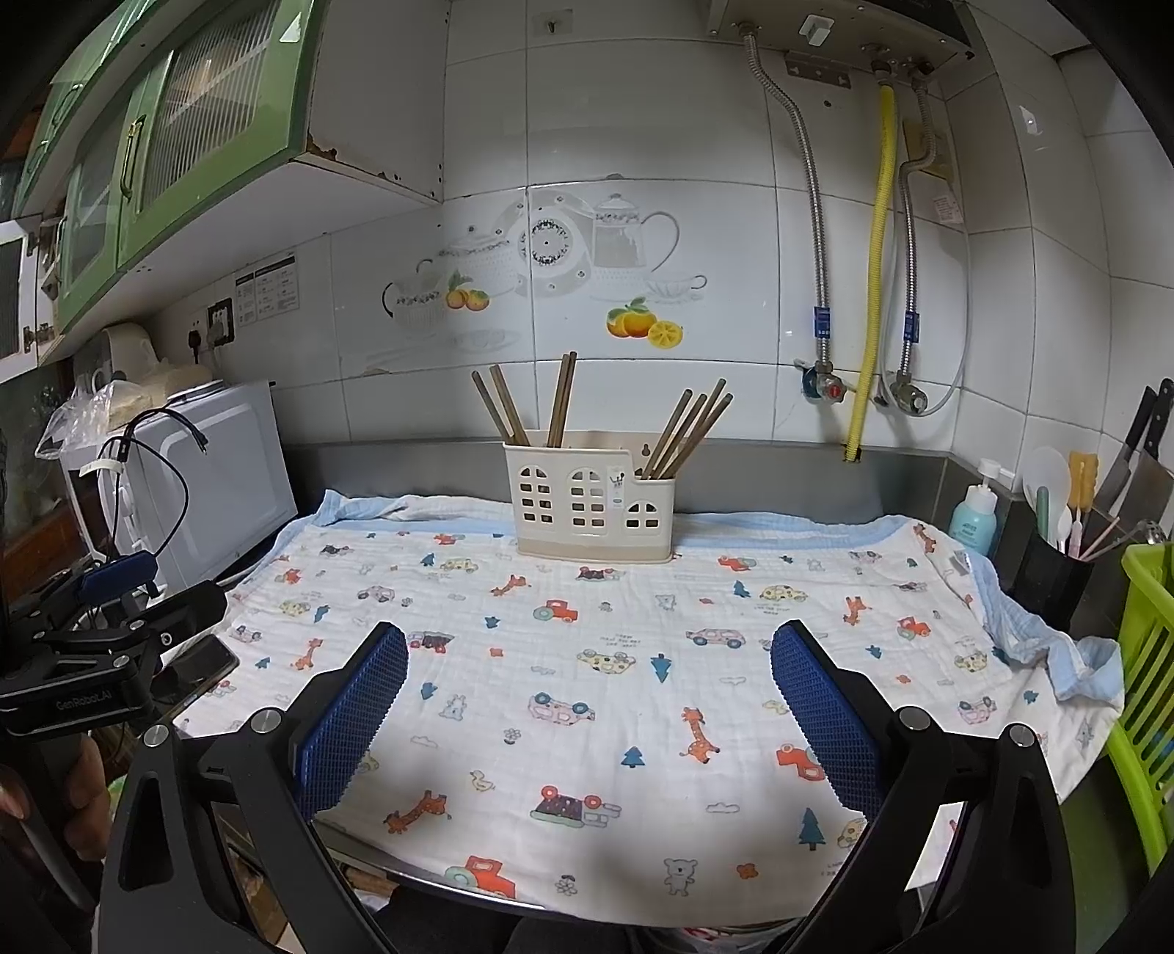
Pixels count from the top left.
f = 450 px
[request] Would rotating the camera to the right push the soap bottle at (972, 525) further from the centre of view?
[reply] No
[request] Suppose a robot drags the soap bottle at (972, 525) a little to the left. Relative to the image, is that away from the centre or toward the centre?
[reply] Toward the centre
